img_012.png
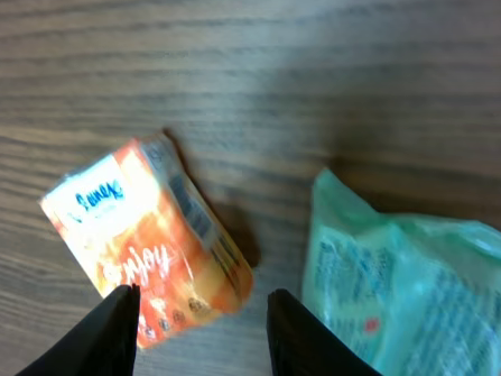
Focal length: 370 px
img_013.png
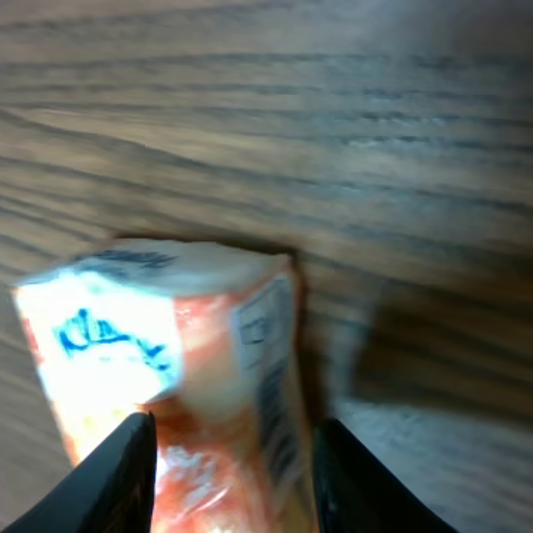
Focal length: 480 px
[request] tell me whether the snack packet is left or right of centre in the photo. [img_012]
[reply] Left.
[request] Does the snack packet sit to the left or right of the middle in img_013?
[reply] Left.
